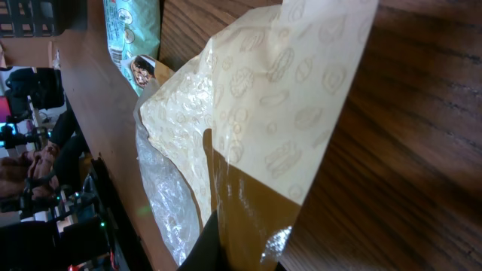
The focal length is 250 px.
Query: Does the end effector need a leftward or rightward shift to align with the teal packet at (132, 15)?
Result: left
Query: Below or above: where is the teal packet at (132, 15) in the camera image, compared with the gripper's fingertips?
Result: above
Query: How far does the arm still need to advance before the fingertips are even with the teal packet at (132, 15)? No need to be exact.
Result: 15 centimeters
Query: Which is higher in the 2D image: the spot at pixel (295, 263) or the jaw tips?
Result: the jaw tips
